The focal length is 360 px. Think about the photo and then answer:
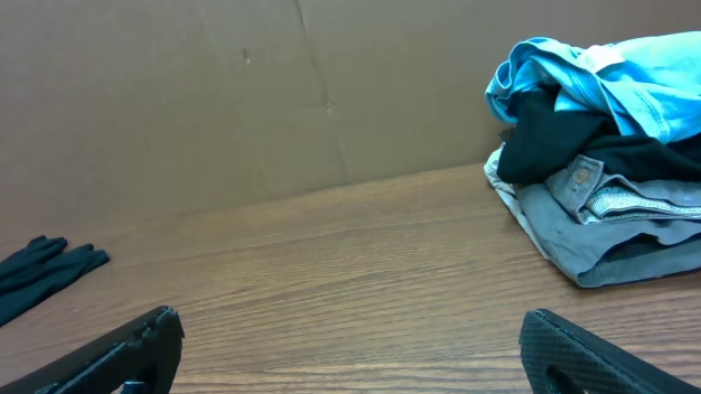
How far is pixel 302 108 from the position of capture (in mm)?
596

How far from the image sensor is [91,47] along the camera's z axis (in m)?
0.569

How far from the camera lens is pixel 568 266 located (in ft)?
1.033

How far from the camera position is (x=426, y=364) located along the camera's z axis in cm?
29.3

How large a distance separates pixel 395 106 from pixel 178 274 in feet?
1.353

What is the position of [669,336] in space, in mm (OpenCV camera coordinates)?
(234, 102, 265)

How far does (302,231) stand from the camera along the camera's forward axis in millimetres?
539

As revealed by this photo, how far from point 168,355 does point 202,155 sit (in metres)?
0.612

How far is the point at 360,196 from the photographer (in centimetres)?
60.1

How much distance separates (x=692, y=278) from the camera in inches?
12.00

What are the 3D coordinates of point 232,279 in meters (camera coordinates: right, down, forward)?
(-0.153, 0.106, 0.470)

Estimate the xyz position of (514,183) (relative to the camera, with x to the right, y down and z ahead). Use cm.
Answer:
(18.6, -1.6, 41.0)

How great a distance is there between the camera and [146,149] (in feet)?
2.138

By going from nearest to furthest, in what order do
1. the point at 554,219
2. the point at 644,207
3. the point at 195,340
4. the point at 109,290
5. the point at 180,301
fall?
the point at 644,207 < the point at 554,219 < the point at 195,340 < the point at 180,301 < the point at 109,290

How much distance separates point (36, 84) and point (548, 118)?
2.552 ft

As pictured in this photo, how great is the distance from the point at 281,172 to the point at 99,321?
34.3 cm

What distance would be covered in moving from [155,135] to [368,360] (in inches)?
21.50

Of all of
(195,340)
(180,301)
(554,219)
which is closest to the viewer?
(554,219)

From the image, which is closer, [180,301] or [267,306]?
[267,306]

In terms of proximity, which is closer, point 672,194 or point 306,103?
point 672,194

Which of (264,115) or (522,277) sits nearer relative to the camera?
(522,277)

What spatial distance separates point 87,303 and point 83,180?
30.9 centimetres

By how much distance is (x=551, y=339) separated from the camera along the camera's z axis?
0.269 ft
